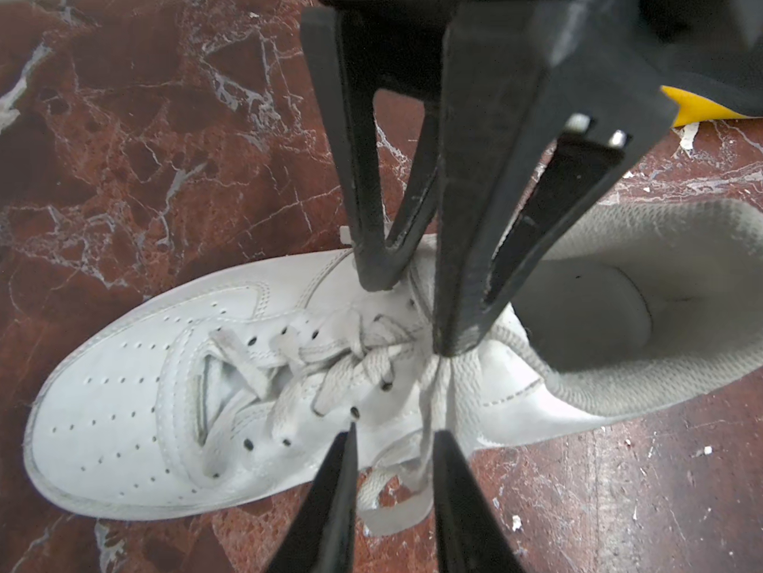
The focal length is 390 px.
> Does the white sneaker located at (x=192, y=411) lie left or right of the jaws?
left
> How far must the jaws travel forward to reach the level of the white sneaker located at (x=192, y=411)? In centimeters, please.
3.4 cm
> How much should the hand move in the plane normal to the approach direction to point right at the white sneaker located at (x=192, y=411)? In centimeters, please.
left 7.0 cm, down 2.6 cm
